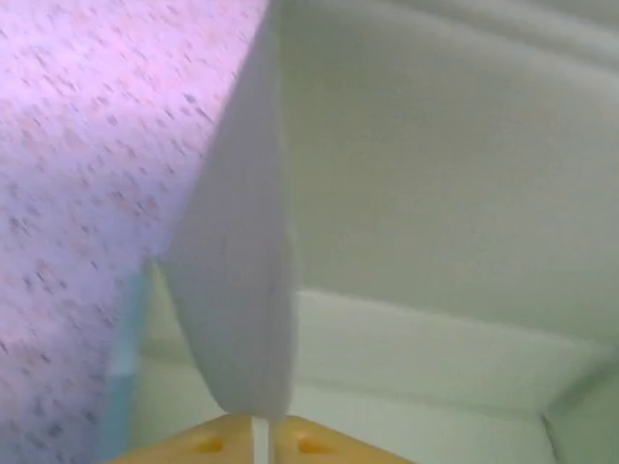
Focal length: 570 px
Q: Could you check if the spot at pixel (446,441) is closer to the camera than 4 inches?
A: Nope
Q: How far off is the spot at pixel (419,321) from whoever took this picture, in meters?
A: 0.147 meters
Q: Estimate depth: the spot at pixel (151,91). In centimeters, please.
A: 23.9 centimeters
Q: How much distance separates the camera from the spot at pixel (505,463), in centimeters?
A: 18.3 centimeters
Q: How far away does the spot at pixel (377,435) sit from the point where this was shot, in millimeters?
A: 168 millimeters
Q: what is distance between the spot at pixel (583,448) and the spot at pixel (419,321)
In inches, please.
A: 3.4 inches
